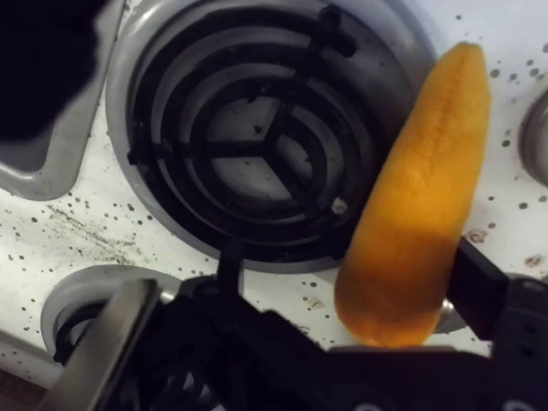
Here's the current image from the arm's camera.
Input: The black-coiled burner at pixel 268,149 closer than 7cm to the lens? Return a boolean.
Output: False
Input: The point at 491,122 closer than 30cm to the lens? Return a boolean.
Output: True
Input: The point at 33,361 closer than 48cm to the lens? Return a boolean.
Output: True
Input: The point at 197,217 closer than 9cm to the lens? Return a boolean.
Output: False
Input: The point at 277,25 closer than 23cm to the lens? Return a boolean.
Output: True
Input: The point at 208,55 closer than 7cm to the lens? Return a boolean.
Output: False
